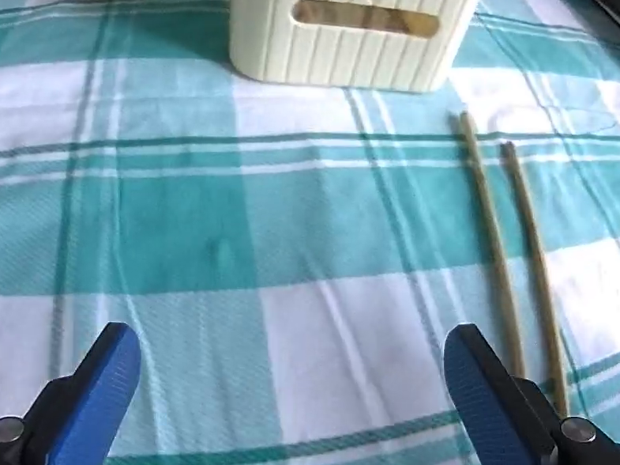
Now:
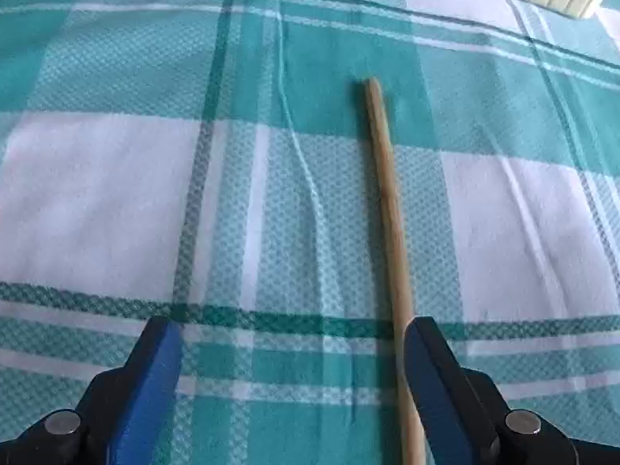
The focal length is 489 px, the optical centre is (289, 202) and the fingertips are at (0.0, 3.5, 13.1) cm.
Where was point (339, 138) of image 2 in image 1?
[167, 294]
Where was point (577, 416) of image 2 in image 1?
out of view
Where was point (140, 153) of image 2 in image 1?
[10, 332]
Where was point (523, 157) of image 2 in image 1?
[344, 276]
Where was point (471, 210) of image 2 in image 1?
[290, 342]
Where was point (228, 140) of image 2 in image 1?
[75, 313]
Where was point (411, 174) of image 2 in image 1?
[232, 317]
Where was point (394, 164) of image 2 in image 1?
[217, 310]
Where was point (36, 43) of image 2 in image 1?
out of view
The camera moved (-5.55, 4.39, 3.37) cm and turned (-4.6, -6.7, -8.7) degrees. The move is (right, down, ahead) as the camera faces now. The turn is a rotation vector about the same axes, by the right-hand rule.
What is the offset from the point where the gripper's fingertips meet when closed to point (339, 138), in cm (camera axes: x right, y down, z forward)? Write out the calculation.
In image 1: (167, 294)
Lens distortion: small
Without the rotation = (167, 294) rotated by (4.6, 6.7, 8.7) degrees = (218, 238)
Shift in x = 218 - 339 = -121 px
Pixels from centre = 218 - 289 = -71 px
Depth = (focal length * move right - pixels from centre * move ahead) / shift = (489 * (-5.55) - (-71) * 3.37) / (-121) = (-2713.95 - (-239.27)) / (-121) = -2474.68 / (-121) = 20.5 cm
Right of the camera = (x - centre x) * depth / focal length = (339 - 289) * 20.5 / 489 = 2.1 cm
Down from the camera = (y - centre y) * depth / focal length = (138 - 202) * 20.5 / 489 = -2.7 cm
Offset = (right, down, depth) - fingertips = (2.1, -2.7, 20.5) - (0.0, 3.5, 13.1) = (2.1, -6.2, 7.4) cm
Between the fingers? no
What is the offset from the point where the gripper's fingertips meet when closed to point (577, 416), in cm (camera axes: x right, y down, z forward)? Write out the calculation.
In image 1: out of view, so can't triangulate
Depth by eye ≈ 14.4 cm
Right of the camera ≈ 10.6 cm
Down from the camera ≈ 7.8 cm
Offset = (right, down, depth) - fingertips = (10.6, 7.8, 14.4) - (0.0, 3.5, 13.1) = (10.6, 4.3, 1.3) cm
Between the fingers? no
